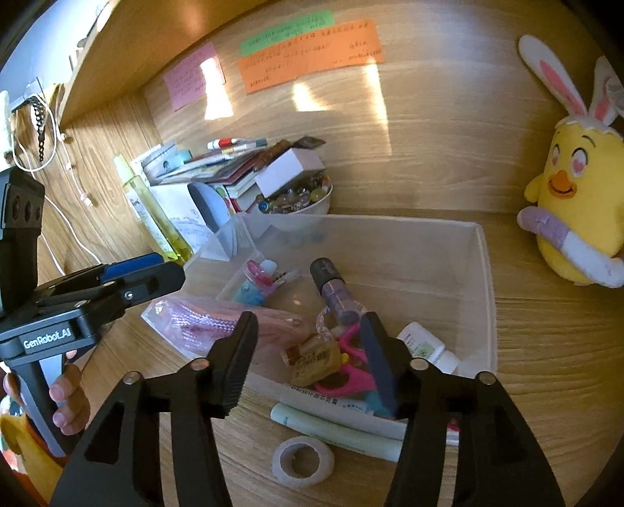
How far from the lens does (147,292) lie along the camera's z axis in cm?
11.4

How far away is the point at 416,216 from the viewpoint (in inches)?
12.26

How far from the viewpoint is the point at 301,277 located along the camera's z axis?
0.276 metres

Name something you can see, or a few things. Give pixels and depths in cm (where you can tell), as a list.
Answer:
- tape roll (302, 460): 12.9 cm
- clear plastic bin (484, 296)
- pale green tube (335, 429): 13.3 cm
- yellow chick plush (573, 187)
- dark-capped purple tube (332, 285): 20.9 cm
- tan eraser (316, 361): 16.4 cm

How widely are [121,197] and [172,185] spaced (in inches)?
8.68

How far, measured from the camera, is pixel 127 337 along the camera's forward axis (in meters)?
0.274

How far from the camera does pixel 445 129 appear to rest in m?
0.233

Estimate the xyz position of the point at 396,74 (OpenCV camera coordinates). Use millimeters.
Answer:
(107, -223, 211)

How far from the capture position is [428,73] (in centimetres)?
19.3

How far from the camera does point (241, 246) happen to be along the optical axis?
0.920ft

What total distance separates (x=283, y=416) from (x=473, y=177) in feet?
1.131

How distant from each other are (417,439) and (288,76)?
0.372 meters

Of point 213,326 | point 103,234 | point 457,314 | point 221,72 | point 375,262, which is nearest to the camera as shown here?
point 213,326

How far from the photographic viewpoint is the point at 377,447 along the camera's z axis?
0.115m

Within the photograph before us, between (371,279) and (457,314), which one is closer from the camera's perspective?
(457,314)

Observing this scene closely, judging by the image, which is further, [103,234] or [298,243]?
[103,234]

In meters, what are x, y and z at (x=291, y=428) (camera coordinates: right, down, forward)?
(-0.011, 0.121, 0.143)

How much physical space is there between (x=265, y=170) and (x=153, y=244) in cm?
23.4
